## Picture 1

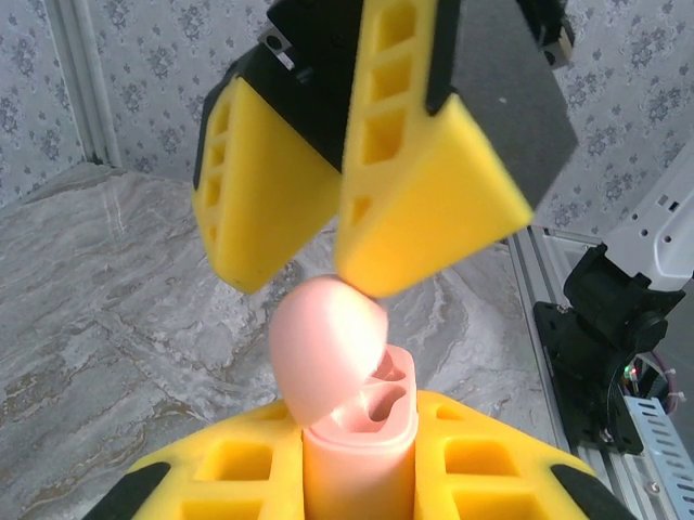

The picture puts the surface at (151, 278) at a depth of 0.502 m.
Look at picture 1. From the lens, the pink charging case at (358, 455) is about 0.065 m away.
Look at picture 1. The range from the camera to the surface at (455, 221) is 0.075 m.
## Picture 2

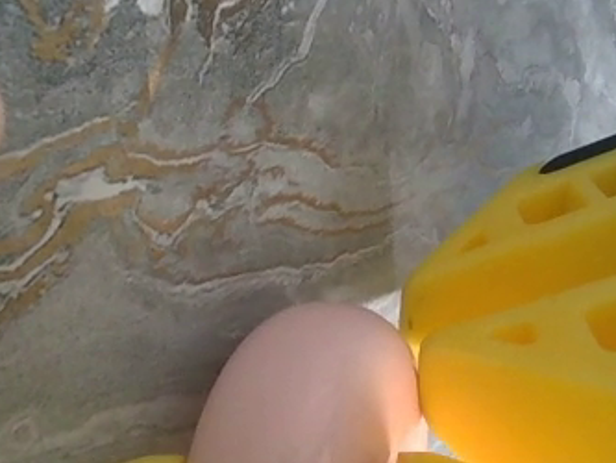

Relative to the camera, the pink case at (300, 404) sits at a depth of 0.081 m.
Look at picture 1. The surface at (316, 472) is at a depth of 0.068 m.
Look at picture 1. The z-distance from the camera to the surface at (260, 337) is 0.453 m.
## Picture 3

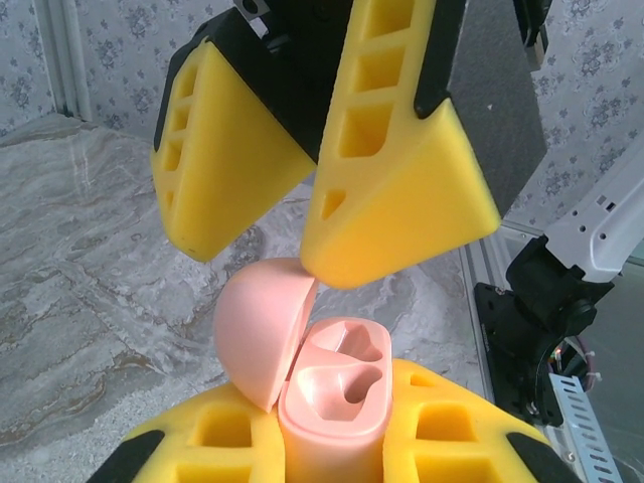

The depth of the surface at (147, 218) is 0.511 m.
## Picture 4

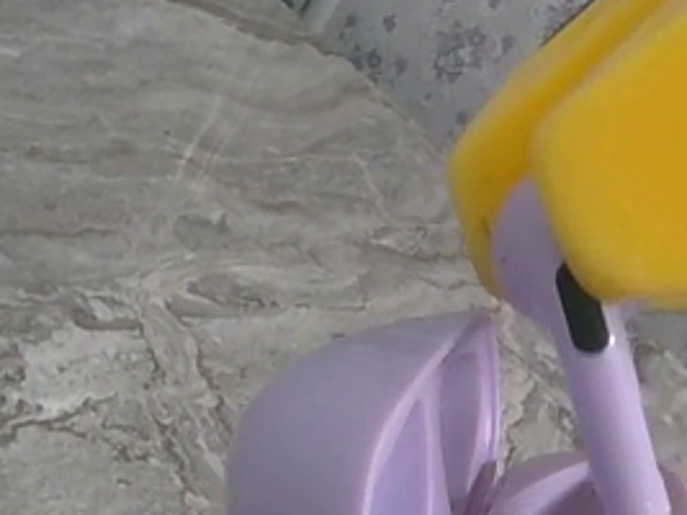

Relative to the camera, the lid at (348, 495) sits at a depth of 0.068 m.
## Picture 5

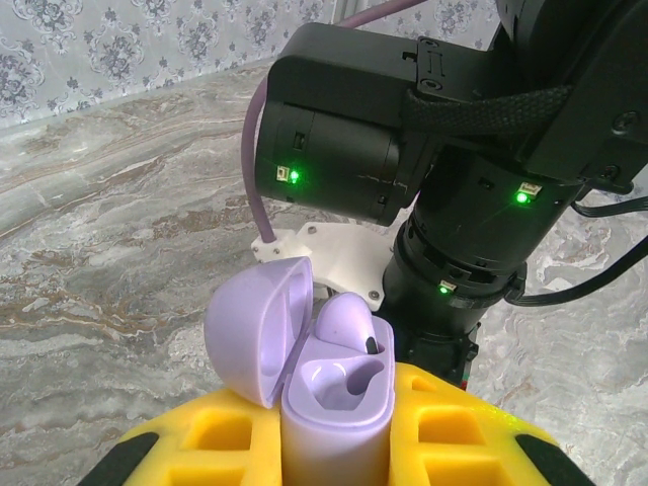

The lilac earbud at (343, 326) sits 0.084 m from the camera.
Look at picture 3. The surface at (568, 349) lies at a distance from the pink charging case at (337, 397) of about 0.545 m.
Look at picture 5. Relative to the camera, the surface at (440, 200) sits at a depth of 0.157 m.
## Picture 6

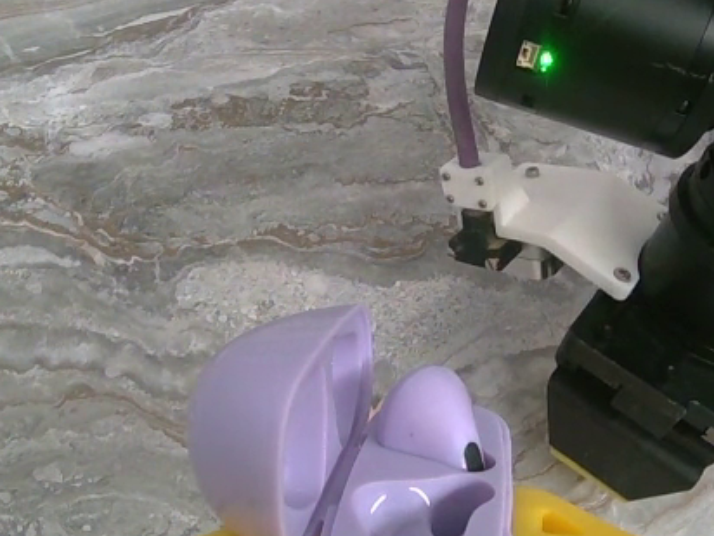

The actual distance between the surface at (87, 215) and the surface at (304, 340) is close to 0.284 m.
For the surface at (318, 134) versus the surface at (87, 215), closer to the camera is the surface at (87, 215).
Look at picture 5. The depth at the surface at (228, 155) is 0.441 m.
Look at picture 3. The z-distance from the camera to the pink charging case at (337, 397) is 0.073 m.
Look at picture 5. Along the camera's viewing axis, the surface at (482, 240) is 0.155 m out.
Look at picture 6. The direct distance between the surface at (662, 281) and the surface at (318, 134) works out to 0.239 m.
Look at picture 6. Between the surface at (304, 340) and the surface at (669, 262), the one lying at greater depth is the surface at (669, 262).
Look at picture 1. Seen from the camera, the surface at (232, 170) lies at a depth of 0.120 m.
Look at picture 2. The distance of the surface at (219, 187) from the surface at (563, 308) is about 0.047 m.
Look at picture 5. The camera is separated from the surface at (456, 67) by 0.132 m.
